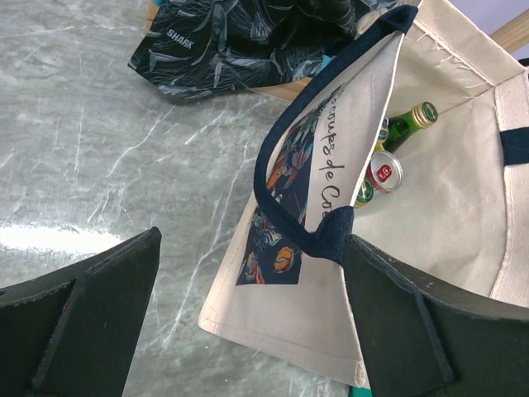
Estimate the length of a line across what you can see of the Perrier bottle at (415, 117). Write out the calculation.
Physical size: about 6.1 cm
Edges: (388, 138), (433, 105)
Apparent size = sqrt((433 - 388)^2 + (138 - 105)^2) = 56 px
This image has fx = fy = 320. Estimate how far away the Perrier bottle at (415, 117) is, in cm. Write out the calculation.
Distance = focal length * physical size / apparent size = 320 * 6.1 / 56 = 34.9 cm
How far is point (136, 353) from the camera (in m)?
0.339
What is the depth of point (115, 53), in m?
0.415
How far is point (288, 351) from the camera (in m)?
0.242
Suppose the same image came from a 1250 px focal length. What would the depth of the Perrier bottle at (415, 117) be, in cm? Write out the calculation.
Distance = focal length * physical size / apparent size = 1250 * 6.1 / 56 = 136.2 cm
